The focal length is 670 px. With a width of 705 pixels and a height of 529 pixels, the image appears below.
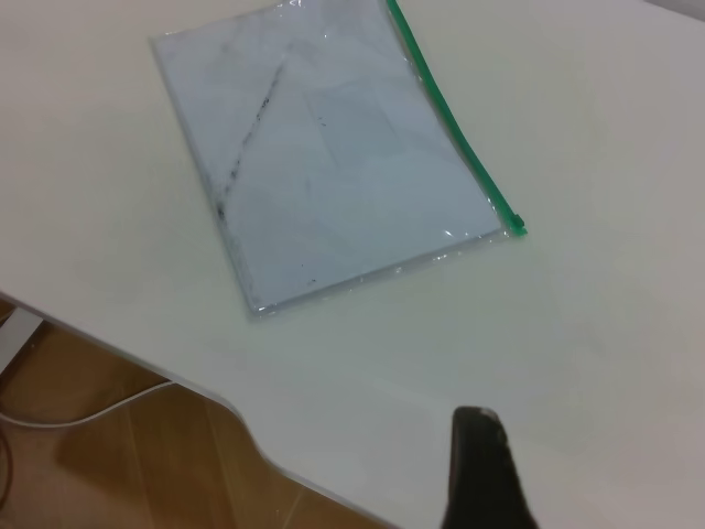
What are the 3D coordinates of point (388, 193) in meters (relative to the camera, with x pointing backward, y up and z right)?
(-0.570, 0.065, 0.036)

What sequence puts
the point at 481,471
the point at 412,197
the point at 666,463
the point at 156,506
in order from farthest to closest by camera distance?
the point at 156,506 → the point at 412,197 → the point at 666,463 → the point at 481,471

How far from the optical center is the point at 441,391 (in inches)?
19.11

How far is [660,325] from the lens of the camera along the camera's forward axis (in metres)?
0.52

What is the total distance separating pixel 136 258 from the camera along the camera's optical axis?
529 mm

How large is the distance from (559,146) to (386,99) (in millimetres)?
162

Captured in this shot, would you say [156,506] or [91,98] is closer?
[91,98]

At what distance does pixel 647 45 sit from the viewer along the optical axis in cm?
67.5

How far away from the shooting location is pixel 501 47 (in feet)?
2.18

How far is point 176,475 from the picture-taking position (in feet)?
4.07

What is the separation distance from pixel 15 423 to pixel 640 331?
1165 millimetres

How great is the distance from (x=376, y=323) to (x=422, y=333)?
3.6 cm

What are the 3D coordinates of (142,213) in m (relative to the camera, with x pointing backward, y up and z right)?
(-0.549, 0.047, -0.166)

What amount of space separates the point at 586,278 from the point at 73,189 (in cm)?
42.5

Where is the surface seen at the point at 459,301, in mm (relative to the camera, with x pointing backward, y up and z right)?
(-523, -24, 89)

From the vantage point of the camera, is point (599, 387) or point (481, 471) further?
point (599, 387)

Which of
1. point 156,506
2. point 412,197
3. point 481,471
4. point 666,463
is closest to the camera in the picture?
point 481,471

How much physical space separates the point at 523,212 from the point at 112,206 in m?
0.34

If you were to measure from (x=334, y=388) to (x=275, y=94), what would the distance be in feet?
0.94

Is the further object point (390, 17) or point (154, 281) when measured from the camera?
point (390, 17)

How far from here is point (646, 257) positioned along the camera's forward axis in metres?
0.55

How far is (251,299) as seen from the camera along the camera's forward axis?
51.4 cm

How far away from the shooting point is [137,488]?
4.031 ft
